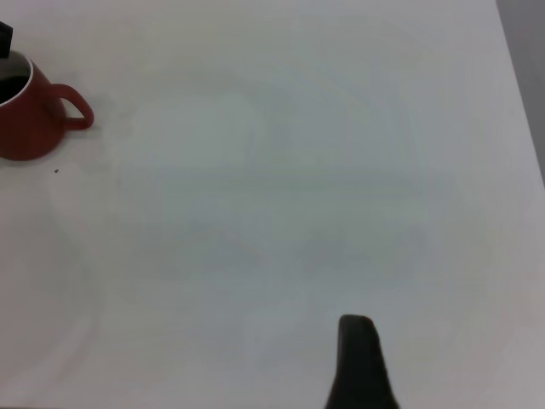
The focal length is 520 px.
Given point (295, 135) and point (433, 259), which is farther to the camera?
point (295, 135)

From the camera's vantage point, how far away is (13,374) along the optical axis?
464 mm

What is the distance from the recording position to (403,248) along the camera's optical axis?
528mm

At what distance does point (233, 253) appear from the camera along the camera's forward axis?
0.52 m

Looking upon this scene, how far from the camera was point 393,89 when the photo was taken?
635mm

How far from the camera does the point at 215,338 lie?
48.1 centimetres

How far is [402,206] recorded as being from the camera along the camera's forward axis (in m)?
0.55

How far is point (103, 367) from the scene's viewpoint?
46.7 centimetres

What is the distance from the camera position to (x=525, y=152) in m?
0.59

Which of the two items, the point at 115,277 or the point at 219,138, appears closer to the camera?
the point at 115,277

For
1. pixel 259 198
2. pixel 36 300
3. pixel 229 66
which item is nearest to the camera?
pixel 36 300

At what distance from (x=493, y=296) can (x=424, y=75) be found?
289 mm

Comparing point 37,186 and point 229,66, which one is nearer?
point 37,186

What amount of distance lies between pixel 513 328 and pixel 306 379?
0.20 meters

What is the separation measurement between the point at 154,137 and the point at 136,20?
0.20 m

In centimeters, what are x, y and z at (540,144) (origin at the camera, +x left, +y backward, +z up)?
(-36.3, -69.8, 8.6)

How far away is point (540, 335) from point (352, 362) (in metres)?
0.46

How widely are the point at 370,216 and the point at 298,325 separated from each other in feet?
0.47

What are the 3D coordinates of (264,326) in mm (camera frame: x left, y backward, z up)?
(3, -487, -111)

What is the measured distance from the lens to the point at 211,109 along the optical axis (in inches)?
24.29

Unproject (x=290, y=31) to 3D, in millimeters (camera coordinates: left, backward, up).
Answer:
(-30, -683, 233)

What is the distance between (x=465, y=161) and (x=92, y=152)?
1.371 feet

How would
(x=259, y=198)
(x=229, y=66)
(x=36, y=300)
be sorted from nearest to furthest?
(x=36, y=300) < (x=259, y=198) < (x=229, y=66)
